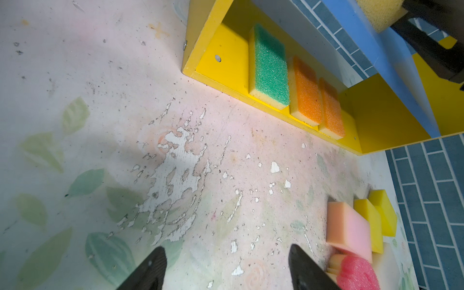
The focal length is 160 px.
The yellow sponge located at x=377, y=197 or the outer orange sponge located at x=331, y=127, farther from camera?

The yellow sponge

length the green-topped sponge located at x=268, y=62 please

Approx. 11.7cm

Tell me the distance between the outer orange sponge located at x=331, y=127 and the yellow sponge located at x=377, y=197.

Approx. 24.7cm

